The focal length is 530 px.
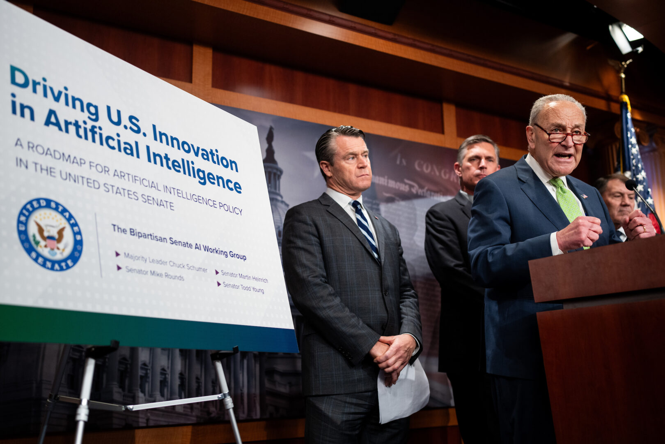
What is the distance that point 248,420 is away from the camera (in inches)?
107

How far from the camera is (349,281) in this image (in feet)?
7.01

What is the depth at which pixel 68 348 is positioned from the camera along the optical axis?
4.83ft

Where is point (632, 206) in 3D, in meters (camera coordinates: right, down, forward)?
(1.96, -0.10, 3.46)

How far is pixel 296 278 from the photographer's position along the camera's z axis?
82.4 inches

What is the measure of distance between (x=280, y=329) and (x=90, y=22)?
7.49 ft

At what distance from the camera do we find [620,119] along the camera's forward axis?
4.58m

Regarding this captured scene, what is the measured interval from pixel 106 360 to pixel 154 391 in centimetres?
27

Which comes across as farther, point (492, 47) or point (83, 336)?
point (492, 47)

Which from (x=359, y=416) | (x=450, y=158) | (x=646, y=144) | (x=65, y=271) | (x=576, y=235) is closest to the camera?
(x=65, y=271)

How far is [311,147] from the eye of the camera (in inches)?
130

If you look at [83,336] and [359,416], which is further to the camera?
[359,416]

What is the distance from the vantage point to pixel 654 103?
4.78 m

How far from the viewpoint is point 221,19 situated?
3.06 metres

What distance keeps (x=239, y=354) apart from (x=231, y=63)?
5.88ft

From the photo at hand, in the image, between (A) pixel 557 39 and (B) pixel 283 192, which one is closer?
(B) pixel 283 192

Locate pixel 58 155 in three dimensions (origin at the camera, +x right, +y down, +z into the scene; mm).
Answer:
(-662, -160, 1275)

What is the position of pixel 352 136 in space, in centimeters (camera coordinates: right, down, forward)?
(9, -41, 251)

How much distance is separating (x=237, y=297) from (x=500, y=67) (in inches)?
124

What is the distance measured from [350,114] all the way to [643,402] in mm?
2870

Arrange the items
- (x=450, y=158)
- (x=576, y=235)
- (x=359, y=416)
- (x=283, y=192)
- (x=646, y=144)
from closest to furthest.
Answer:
(x=576, y=235)
(x=359, y=416)
(x=283, y=192)
(x=450, y=158)
(x=646, y=144)

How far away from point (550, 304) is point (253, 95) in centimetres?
235

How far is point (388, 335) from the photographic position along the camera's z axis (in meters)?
2.12
